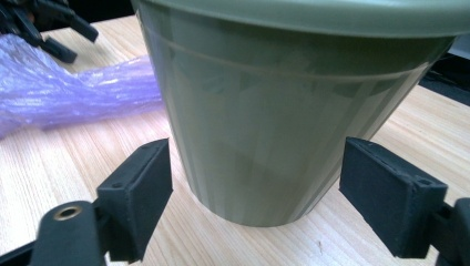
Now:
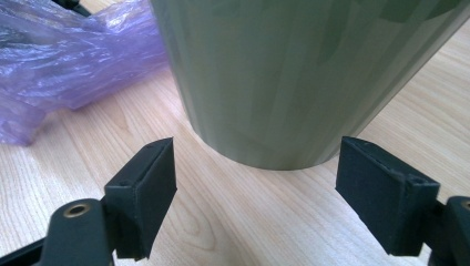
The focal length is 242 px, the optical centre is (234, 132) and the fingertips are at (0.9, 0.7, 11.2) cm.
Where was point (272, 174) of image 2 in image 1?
[252, 230]
